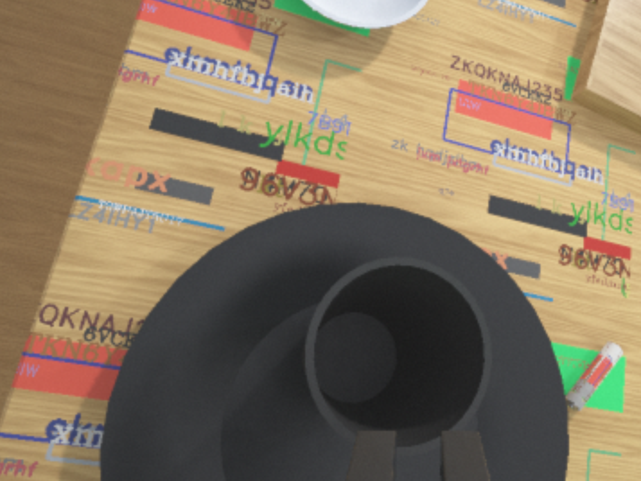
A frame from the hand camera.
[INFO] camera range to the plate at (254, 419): 29.3 cm
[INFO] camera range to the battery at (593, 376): 31.6 cm
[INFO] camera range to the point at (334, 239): 30.7 cm
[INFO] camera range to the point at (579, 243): 34.2 cm
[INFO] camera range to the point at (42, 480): 28.1 cm
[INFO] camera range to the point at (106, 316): 29.6 cm
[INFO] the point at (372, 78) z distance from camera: 34.1 cm
